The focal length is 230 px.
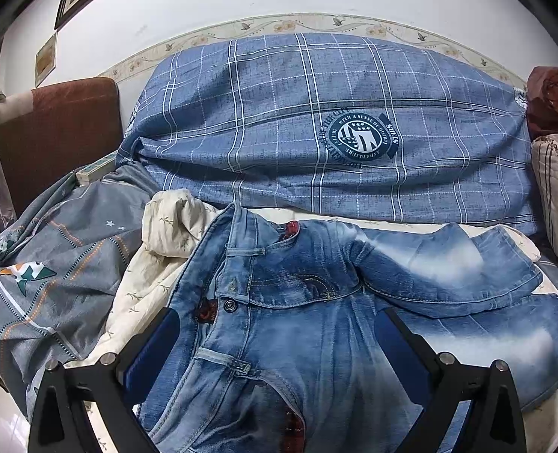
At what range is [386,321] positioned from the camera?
0.10 meters

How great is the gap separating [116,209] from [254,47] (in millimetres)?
448

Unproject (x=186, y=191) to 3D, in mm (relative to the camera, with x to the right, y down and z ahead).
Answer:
(-163, -63, 384)

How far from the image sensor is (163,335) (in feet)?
0.29

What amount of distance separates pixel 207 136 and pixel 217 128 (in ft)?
0.09

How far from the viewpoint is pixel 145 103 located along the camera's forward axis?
0.43m

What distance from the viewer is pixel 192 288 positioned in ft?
0.84

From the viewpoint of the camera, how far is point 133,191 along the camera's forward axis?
40.6cm

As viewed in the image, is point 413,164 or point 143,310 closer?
point 143,310

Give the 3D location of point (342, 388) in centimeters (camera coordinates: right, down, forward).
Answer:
(5.5, 13.6, 15.5)

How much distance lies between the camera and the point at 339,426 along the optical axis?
0.393 ft

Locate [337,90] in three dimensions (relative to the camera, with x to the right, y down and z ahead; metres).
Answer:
(0.118, -0.277, 0.397)

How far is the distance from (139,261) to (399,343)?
1.109ft

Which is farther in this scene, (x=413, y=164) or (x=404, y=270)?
(x=413, y=164)

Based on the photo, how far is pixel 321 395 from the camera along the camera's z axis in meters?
0.15

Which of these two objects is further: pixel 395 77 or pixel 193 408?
pixel 395 77

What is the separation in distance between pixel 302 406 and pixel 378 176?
0.38 m

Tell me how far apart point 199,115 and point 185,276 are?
0.36 metres

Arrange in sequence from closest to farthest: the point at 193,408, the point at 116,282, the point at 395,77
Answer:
the point at 193,408 → the point at 116,282 → the point at 395,77

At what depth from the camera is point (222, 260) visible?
0.32 meters

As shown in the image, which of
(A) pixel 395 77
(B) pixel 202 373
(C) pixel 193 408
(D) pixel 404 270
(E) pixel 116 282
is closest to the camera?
(C) pixel 193 408

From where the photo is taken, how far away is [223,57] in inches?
16.10

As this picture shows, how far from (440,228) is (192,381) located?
0.42 meters
